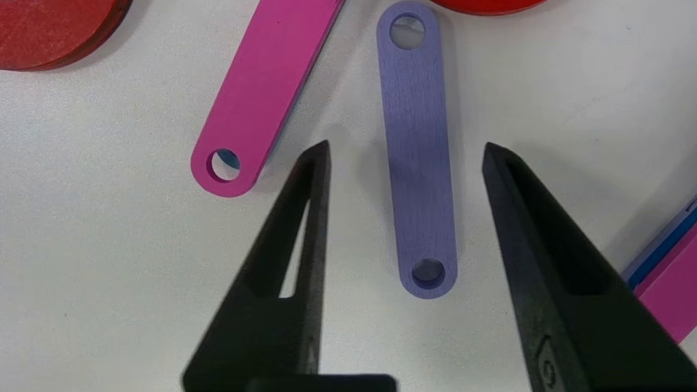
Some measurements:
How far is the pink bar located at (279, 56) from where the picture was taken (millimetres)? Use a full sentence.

The camera sees the pink bar located at (279, 56) at a depth of 122 millimetres.

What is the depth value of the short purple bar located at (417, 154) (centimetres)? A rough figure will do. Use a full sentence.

In camera coordinates, the short purple bar located at (417, 154) has a depth of 13 centimetres.

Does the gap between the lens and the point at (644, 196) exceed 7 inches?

no

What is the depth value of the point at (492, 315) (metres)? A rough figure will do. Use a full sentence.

The camera is separated from the point at (492, 315) by 0.14 metres.

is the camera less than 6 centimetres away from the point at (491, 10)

no

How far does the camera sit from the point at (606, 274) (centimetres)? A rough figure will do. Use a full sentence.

From the lens, the point at (606, 274) is about 8 centimetres away.

